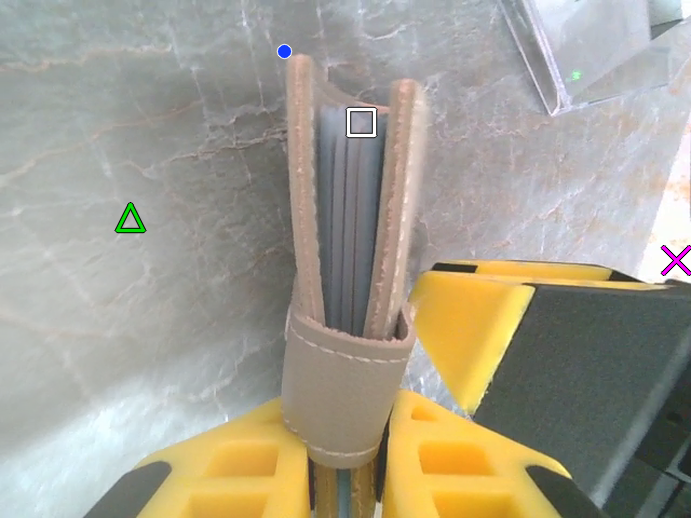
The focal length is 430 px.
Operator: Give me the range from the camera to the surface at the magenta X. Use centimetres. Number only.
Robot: 54.0
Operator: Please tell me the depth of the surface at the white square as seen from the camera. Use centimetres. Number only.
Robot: 6.3
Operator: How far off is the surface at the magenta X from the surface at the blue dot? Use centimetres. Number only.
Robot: 62.7
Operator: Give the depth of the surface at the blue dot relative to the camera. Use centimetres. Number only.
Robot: 10.0
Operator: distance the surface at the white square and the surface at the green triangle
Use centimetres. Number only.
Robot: 5.3
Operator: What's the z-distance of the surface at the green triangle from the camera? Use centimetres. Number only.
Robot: 8.6
